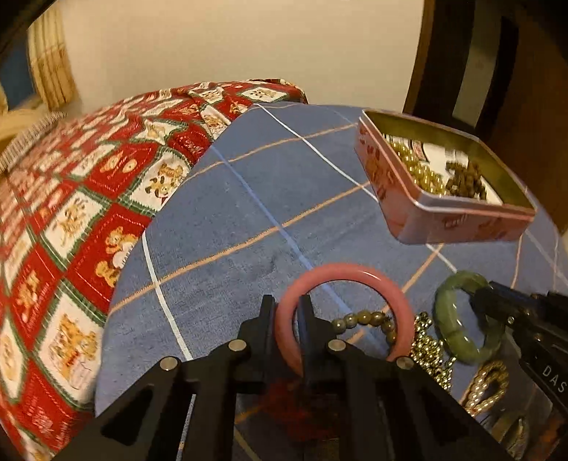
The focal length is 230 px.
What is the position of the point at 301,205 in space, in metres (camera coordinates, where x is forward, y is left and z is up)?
(0.171, -0.013, 0.019)

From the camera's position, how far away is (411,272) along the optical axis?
137mm

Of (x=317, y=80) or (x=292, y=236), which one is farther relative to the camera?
(x=317, y=80)

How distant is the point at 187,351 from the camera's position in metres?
0.096

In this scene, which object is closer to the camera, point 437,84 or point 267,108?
point 267,108

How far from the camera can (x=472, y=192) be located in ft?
0.575

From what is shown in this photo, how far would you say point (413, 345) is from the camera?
10.2 centimetres

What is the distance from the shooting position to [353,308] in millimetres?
122

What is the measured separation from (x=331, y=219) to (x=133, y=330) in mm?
153

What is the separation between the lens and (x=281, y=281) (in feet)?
0.427

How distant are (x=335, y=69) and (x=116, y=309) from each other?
1.398 meters

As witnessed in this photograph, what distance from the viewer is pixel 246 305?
0.118m

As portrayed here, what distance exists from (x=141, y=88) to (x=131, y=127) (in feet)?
5.354

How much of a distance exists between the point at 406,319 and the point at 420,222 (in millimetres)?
67

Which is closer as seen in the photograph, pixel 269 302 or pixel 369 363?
pixel 369 363

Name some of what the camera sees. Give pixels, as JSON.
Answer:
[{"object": "red patchwork spread", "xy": [62, 218]}, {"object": "pink bangle", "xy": [342, 276]}]

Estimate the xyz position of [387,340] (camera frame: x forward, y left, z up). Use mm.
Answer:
(108, -60, -63)

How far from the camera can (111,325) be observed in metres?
0.097
